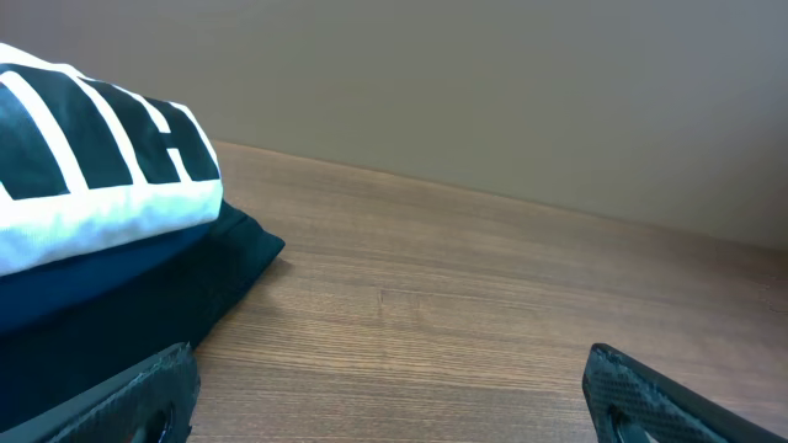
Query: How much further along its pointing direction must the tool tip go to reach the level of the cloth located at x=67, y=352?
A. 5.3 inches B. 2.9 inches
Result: B
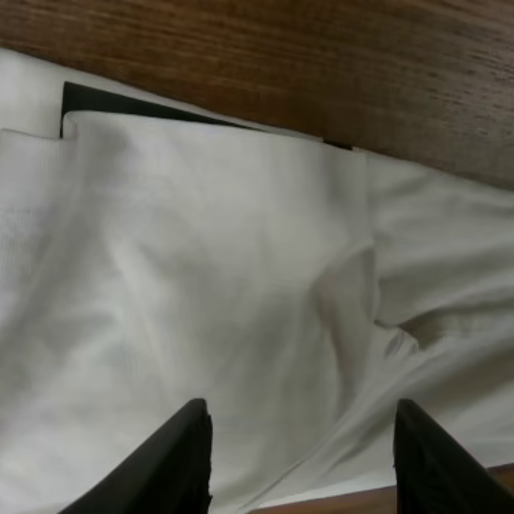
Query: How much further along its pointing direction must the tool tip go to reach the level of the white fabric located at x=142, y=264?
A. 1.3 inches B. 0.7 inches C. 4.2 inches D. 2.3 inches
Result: D
